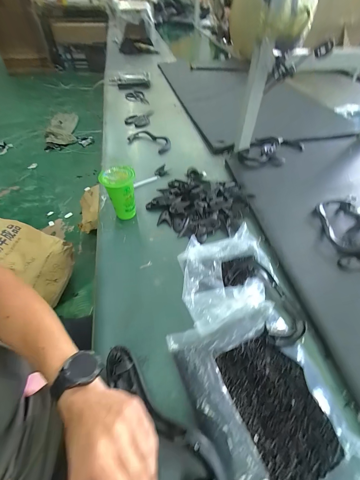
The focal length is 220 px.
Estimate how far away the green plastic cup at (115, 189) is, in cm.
60.8
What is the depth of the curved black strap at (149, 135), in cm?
91.1
